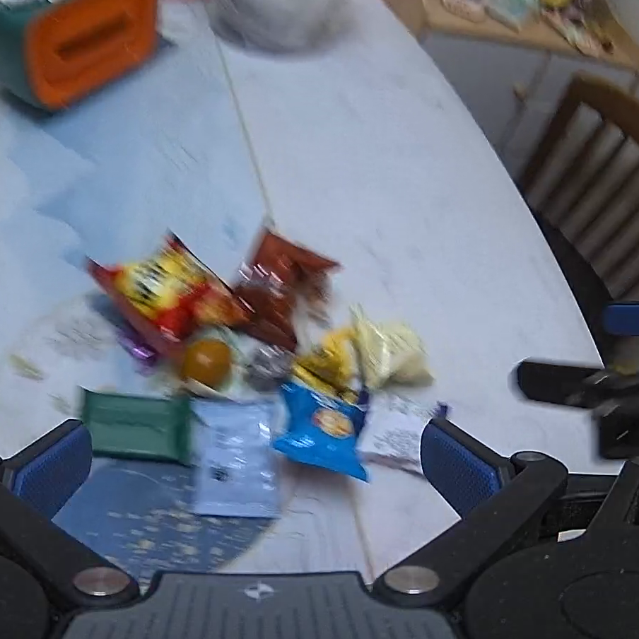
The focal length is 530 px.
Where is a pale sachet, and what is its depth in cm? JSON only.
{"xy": [237, 460], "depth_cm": 37.2}
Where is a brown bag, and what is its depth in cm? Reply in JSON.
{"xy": [283, 288], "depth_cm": 41.3}
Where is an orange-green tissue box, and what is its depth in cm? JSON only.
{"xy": [79, 33], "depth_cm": 49.7}
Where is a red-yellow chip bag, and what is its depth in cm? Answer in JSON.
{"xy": [163, 288], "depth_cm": 38.2}
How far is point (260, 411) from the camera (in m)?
0.39
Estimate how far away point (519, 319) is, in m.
0.48
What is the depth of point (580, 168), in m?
0.91
